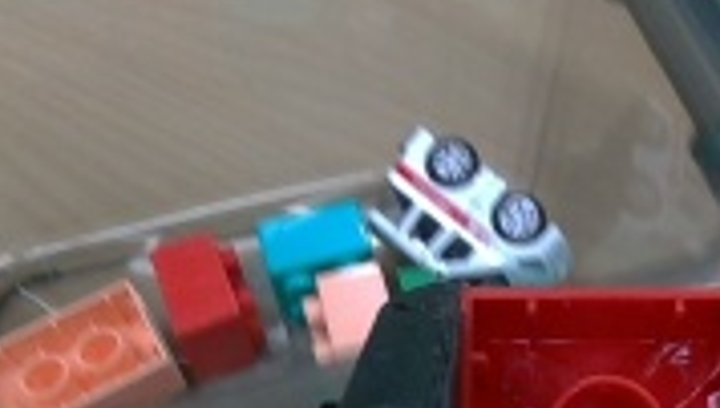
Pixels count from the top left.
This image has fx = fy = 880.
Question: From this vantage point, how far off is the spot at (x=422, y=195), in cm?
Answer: 27 cm

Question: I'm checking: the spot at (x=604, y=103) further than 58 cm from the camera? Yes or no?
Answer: No

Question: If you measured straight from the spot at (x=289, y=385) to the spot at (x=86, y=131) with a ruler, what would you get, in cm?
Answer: 18 cm

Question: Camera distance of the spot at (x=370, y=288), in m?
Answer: 0.26 m

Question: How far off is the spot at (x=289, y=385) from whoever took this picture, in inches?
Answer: 6 in

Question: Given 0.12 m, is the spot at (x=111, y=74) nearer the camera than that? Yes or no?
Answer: No

